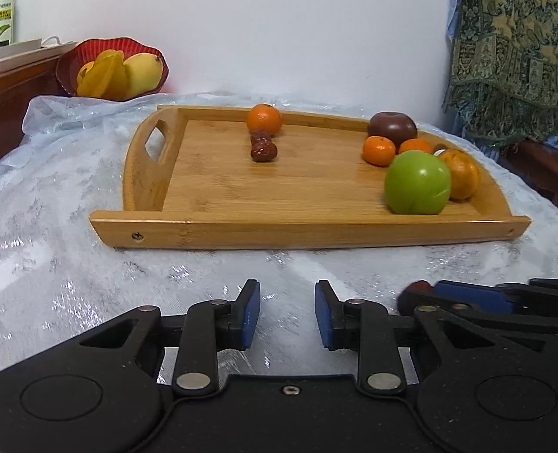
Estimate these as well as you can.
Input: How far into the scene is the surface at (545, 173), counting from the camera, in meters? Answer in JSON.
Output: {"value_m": 0.577}
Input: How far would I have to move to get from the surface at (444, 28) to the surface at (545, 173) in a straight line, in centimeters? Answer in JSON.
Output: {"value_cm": 45.6}
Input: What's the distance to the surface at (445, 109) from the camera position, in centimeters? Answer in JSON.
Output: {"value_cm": 72.2}
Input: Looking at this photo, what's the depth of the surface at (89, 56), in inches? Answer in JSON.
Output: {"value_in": 19.4}
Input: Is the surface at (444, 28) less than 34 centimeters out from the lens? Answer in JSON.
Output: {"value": false}
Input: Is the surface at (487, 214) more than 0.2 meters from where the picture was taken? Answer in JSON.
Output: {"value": true}
